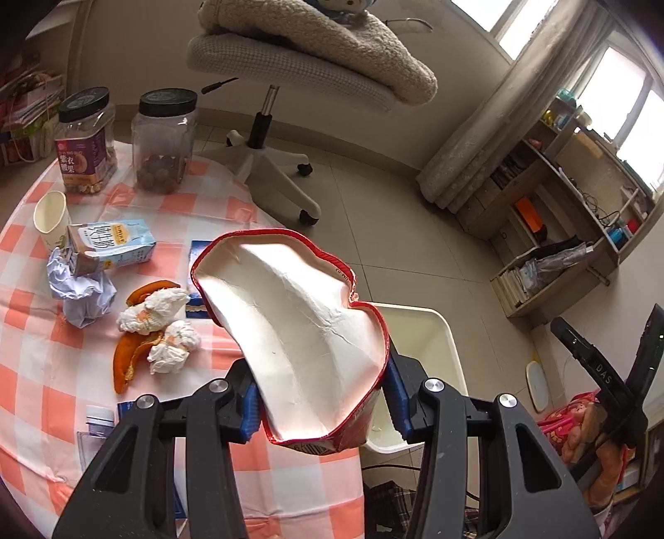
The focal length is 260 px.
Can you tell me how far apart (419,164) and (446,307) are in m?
0.961

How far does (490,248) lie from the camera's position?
1515 millimetres

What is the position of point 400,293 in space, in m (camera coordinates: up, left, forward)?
(-0.064, -0.253, 0.855)

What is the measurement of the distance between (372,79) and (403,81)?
0.074 m

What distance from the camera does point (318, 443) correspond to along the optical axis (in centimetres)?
7.7

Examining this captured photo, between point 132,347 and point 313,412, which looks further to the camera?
point 132,347

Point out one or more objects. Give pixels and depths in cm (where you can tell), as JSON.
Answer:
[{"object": "milk carton", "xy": [112, 245], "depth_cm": 22.0}, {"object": "crushed red noodle cup", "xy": [299, 332], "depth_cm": 9.5}, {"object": "checked tablecloth", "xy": [37, 373]}, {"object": "blue box", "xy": [195, 251]}, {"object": "paper cup", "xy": [50, 216]}, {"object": "white bin", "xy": [446, 332], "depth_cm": 43.3}]

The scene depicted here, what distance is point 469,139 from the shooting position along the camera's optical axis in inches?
40.14

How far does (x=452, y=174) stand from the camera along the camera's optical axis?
46.10 inches

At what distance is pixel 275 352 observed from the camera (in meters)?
0.092

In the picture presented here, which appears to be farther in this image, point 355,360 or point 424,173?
point 424,173

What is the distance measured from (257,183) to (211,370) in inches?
30.40

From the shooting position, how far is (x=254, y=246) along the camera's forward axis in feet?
0.360

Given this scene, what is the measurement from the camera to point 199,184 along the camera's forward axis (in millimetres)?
394

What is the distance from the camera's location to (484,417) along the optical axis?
0.062 meters

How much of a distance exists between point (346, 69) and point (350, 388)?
534mm

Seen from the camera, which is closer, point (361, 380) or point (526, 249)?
point (361, 380)

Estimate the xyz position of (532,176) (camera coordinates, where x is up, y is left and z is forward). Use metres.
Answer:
(0.585, -1.227, 1.074)
